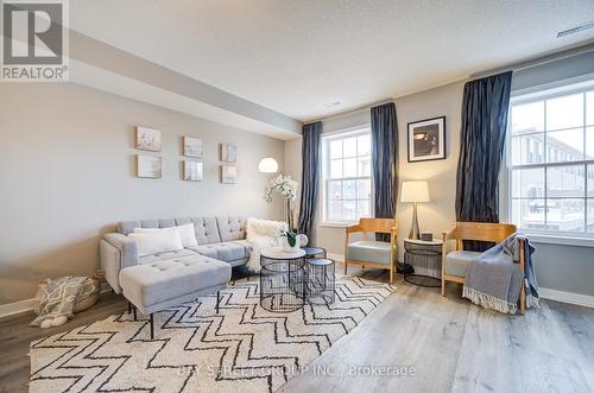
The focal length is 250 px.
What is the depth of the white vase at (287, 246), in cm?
287.9
